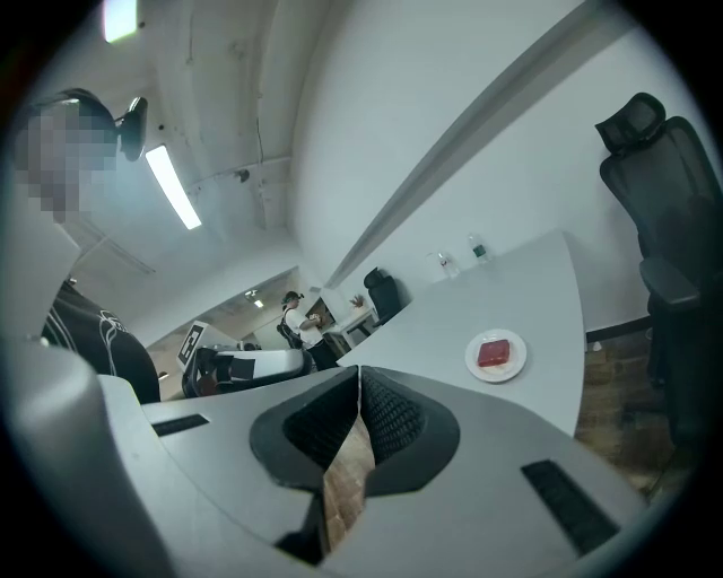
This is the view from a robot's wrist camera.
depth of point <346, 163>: 127.2 centimetres
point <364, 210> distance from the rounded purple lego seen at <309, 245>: Not in this picture
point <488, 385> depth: 23.9 centimetres
